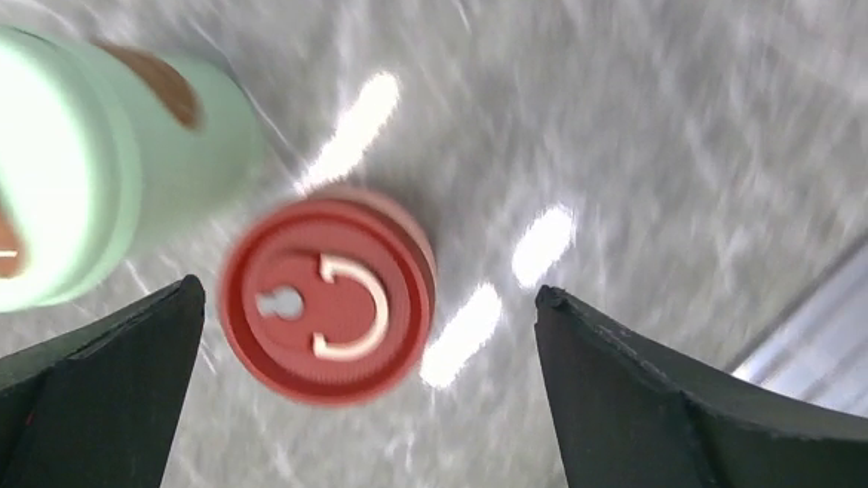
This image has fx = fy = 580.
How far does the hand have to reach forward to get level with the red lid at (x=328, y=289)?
87 millimetres.
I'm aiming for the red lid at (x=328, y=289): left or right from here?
Left.
